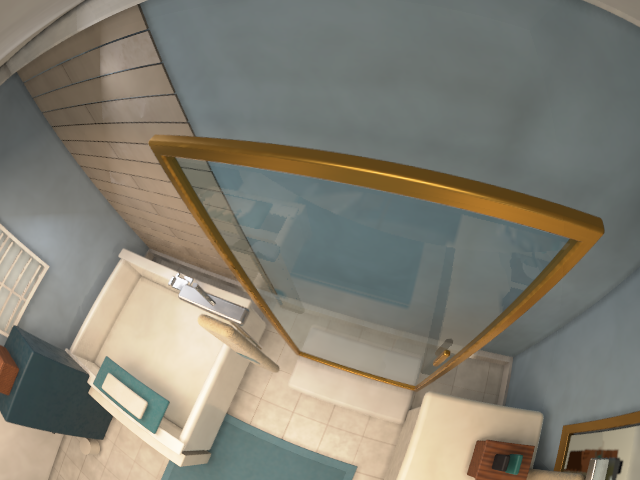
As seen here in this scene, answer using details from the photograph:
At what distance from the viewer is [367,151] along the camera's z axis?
1.08 meters

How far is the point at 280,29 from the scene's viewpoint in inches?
30.88

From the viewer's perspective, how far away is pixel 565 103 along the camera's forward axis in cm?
61.8

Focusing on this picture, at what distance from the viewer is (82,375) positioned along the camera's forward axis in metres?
1.94

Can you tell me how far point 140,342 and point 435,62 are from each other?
10.284 ft

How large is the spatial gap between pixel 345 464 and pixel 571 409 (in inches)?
65.67

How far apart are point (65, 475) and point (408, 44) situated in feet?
14.72

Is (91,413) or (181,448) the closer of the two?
(181,448)

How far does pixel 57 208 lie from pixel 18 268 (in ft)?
2.12

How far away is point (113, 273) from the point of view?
2.65m

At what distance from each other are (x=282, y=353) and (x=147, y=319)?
1.41 metres

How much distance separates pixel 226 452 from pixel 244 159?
8.236ft

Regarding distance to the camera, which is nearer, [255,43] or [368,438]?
[255,43]

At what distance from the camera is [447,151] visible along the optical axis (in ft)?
3.10

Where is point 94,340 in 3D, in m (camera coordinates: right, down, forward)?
(-2.293, 1.022, 2.461)

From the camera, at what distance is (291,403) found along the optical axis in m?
2.33

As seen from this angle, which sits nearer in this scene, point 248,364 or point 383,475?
point 383,475

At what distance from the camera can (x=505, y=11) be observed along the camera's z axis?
1.679 ft

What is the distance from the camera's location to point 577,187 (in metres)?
0.80

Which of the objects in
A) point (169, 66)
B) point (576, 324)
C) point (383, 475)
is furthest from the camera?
point (383, 475)

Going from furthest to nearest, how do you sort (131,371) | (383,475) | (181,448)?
(131,371) > (383,475) > (181,448)

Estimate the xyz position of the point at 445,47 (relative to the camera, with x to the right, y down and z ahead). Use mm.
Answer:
(332, -510, 666)

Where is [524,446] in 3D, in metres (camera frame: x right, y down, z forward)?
(1.003, 1.013, 1.049)
